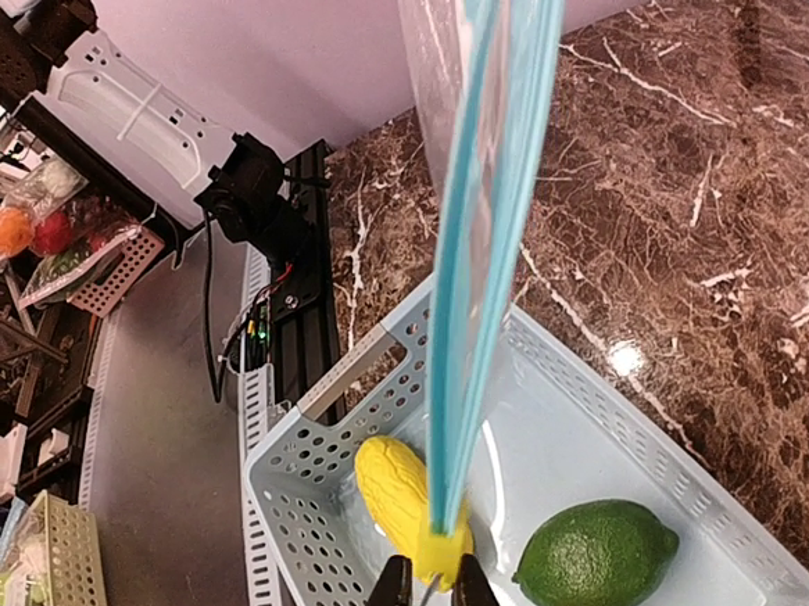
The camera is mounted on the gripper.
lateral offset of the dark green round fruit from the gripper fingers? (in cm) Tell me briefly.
Estimate: 8.2 centimeters to the right.
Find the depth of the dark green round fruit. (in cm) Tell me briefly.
Roughly 20.5 centimeters from the viewpoint.
